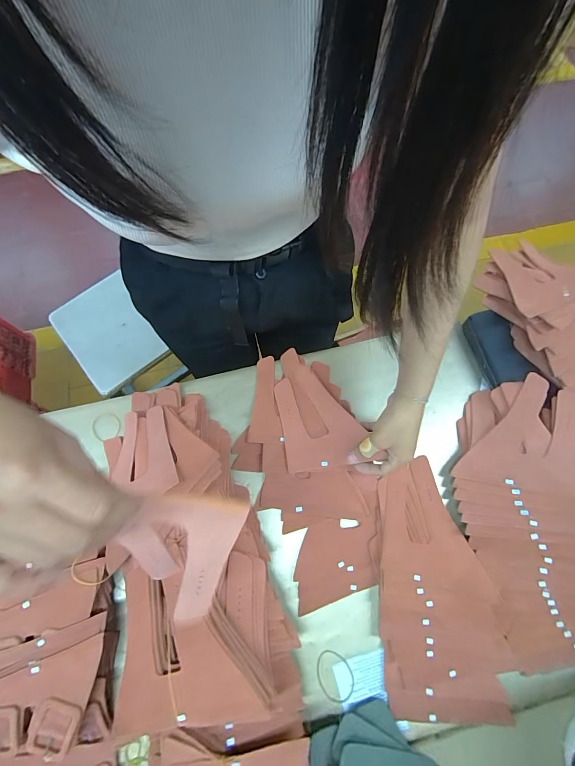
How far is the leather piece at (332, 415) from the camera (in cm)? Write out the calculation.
Edge pixels: (291, 350), (291, 474)
True size ≈ 19.4 cm
Size in the image = 474 − 350 = 124 px
Focal length ≈ 330 px
Depth = focal length × true size ÷ size in the image = 330 × 19.4 ÷ 124 = 51.6 cm
